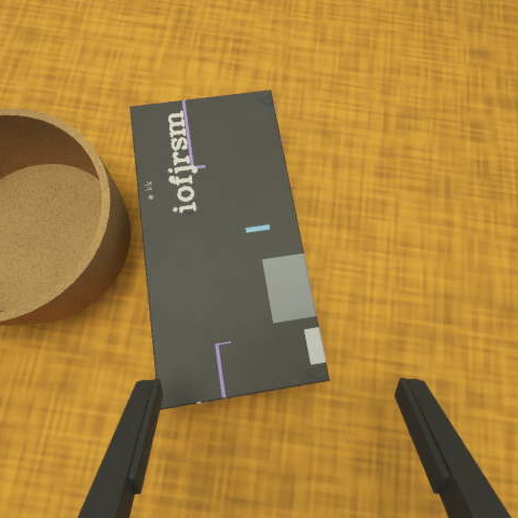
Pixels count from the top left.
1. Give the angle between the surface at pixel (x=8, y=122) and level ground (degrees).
89
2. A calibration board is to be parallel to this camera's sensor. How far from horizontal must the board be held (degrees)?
14
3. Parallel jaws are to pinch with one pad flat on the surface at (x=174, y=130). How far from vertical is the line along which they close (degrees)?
0
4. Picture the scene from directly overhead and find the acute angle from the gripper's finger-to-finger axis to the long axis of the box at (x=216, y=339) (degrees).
81
